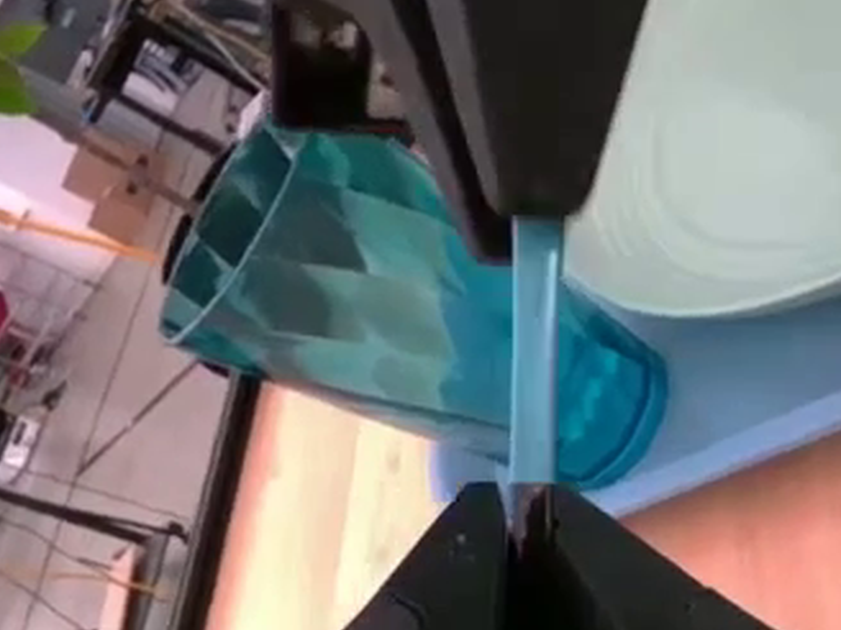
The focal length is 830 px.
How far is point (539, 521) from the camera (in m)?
0.09
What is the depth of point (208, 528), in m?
0.57
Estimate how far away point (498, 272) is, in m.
0.25
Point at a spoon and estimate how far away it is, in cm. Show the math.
Location: (532, 347)
Opposite edges: (528, 485), (539, 219)
Size in pixels = √((539 - 528)² + (485 - 219)²) = 266 px
Real size ≈ 3.2 cm
Depth = focal length × real size / size in pixels = 830 × 3.2 / 266 = 10.0 cm
